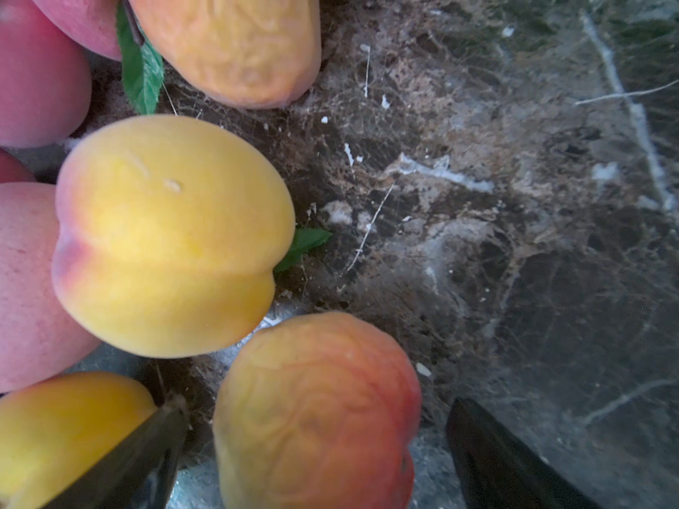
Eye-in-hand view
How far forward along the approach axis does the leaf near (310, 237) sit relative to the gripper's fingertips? Approximately 0.056 meters
